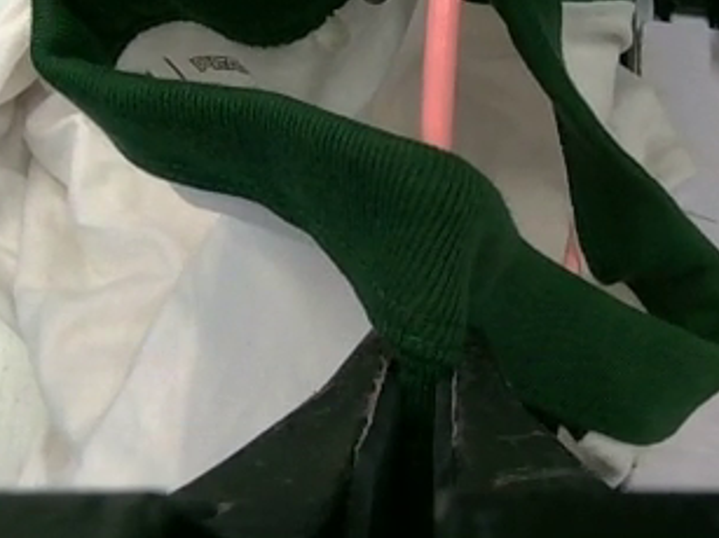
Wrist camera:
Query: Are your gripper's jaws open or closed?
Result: They are closed, pinching what is between them.
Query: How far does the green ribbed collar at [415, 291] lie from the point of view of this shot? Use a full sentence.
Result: From the lens, the green ribbed collar at [415, 291] is about 4.8 in away.
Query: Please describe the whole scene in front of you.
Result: A dark gripper at the bottom of the view is pinching a band of dark green ribbed fabric. White cloth lies around and behind it, with some dark printed lettering near the top left. A thin pink rod runs down from the top and passes behind the green band.
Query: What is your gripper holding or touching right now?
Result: Green ribbed fabric
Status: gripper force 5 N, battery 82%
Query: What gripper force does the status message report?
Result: 5 N
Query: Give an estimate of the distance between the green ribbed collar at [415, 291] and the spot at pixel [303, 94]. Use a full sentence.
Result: The segment joining the green ribbed collar at [415, 291] and the spot at pixel [303, 94] has a length of 1.9 in.
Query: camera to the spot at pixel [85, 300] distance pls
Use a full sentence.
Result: Looking through the camera, the spot at pixel [85, 300] is about 14.9 in away.
